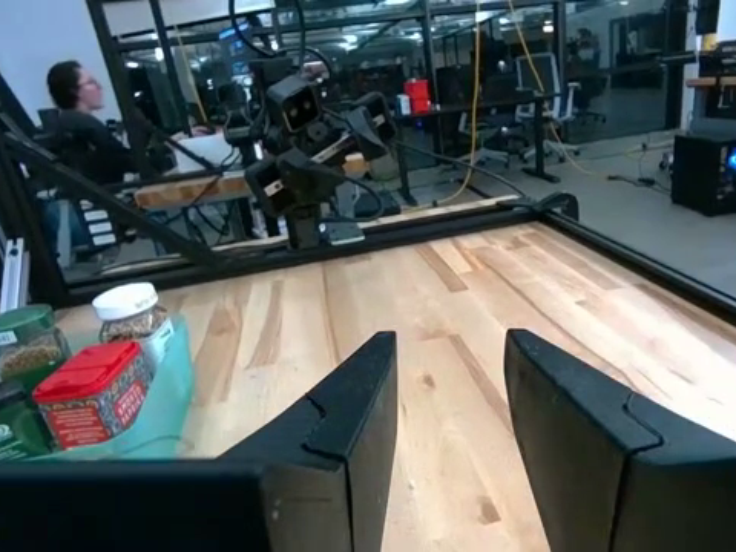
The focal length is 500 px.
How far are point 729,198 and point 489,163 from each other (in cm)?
222.5

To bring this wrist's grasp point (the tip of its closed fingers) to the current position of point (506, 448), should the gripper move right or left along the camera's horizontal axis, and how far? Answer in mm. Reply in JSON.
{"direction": "right", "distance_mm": 78}

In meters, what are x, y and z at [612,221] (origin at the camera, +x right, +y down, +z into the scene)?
(1.677, -0.374, 3.276)

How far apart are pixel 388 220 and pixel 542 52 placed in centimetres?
393.3

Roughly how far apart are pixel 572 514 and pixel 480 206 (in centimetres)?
81.2

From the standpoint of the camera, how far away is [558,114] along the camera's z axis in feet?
14.84

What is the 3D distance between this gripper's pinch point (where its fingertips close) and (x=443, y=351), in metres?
0.37

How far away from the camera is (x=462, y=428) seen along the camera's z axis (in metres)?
0.37

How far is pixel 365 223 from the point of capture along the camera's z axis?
838mm

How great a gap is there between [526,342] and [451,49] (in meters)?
4.34

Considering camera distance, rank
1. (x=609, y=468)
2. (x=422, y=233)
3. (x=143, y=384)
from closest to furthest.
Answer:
(x=609, y=468) → (x=143, y=384) → (x=422, y=233)

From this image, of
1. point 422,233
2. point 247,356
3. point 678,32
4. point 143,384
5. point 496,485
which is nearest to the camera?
point 496,485

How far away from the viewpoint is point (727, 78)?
9.645 feet

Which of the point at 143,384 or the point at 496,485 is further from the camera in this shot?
the point at 143,384

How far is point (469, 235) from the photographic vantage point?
0.76 m

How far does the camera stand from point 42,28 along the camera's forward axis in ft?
10.87

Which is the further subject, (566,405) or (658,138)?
(658,138)

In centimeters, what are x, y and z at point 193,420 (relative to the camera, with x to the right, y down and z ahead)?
(-14.4, 12.1, 43.2)

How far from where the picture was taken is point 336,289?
2.122 ft

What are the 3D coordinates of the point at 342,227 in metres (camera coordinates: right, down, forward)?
(-0.038, -0.078, 0.810)

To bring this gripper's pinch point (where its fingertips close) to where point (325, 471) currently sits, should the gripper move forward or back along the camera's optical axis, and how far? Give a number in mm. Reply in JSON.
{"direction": "back", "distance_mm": 56}

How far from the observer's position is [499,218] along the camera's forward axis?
0.78 meters

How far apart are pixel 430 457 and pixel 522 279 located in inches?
11.79

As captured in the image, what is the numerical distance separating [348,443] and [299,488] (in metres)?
0.02

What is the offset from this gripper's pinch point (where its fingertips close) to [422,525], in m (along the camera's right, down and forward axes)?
(0.013, 0.134, 0.195)

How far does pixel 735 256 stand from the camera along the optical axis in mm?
2494

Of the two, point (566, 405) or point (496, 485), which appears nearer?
point (566, 405)
